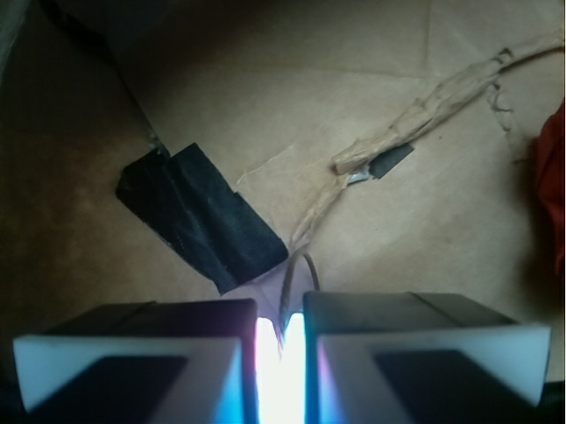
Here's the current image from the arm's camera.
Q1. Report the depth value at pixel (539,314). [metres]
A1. Roughly 0.079 metres.

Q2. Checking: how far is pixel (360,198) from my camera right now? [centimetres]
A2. Roughly 8.8 centimetres from the viewpoint.

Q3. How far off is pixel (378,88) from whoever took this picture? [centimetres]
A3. I'd say 8.6 centimetres.

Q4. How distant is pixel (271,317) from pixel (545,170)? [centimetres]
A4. Somewhere around 8.7 centimetres.

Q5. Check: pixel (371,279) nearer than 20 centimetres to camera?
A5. Yes

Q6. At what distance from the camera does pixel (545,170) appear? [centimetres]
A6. Estimated at 7.0 centimetres.

